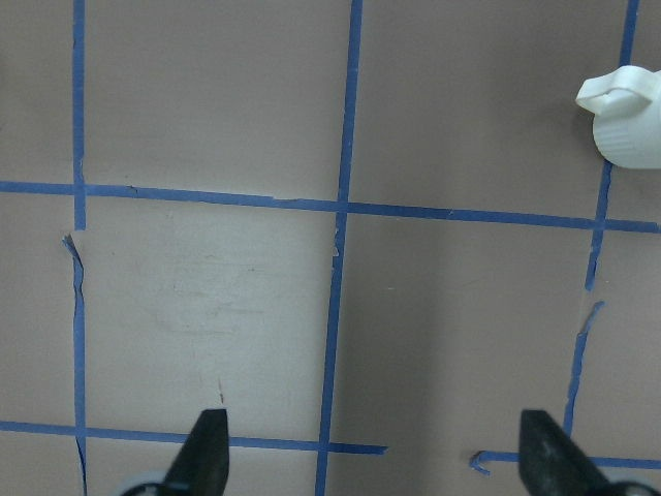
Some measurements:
Ranking the cup at pixel 628,119 and the surface at 462,321 by depth, the farther comes out as the surface at 462,321.
The camera sees the surface at 555,241 at a depth of 44.9 centimeters.
As far as I can tell, the surface at 532,254 is 45.0 centimeters from the camera.
The camera is separated from the surface at 219,243 by 44.6 centimeters.
